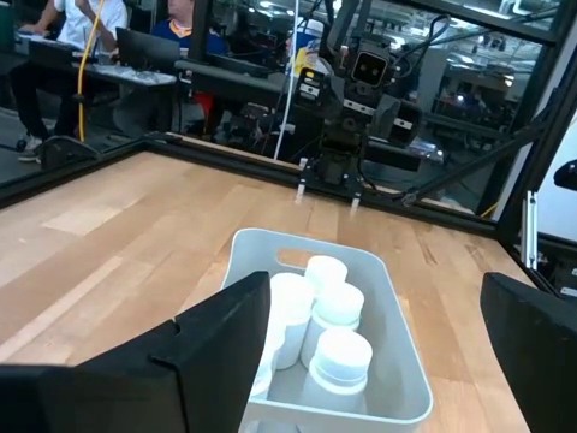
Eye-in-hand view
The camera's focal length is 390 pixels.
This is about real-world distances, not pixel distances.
Distance between pixel 368,200 and pixel 255,106 please
Answer:
25.5 inches
I'm trying to tell which is farther from the camera, pixel 471,379 or pixel 289,93.
Answer:
pixel 289,93
For this photo, is pixel 334,57 or pixel 52,209 closer to the camera?
Answer:
pixel 52,209
Relative to pixel 368,200, how far back does pixel 255,106 sit?
Answer:
19.7 inches
